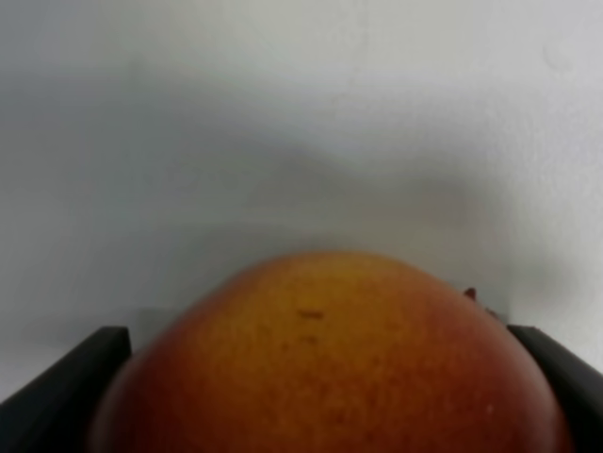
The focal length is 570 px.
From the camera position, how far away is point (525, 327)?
0.383 feet

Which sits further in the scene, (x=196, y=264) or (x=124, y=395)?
(x=196, y=264)

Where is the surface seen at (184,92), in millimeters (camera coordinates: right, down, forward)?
(-24, -28, 117)

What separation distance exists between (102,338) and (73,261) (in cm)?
2.5

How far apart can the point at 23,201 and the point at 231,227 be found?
0.046 m

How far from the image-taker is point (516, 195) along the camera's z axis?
116 mm

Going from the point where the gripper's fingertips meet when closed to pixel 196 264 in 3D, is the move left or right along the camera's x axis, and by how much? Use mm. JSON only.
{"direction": "left", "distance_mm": 27}

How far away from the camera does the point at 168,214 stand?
0.401ft

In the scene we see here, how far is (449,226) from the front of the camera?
0.387 feet

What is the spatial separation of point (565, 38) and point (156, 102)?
8.1 cm

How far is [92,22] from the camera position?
0.116m

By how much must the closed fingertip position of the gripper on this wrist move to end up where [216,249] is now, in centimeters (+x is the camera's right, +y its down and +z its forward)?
(-2.3, -2.6, 0.3)

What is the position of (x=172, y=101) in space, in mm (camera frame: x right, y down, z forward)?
(-26, -26, 118)

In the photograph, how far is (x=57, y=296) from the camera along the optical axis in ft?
0.419

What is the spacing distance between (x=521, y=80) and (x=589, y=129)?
0.054 ft

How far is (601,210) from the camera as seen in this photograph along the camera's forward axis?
0.377ft

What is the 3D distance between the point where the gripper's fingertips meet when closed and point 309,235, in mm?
30

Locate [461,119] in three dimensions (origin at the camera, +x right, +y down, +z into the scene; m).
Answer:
(0.032, -0.022, 0.114)

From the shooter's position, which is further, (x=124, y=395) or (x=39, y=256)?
(x=39, y=256)

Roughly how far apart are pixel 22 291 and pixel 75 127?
3.9 cm

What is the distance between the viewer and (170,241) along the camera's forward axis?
123 mm

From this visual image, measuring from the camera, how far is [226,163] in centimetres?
11.9

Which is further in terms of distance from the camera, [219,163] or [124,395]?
[219,163]
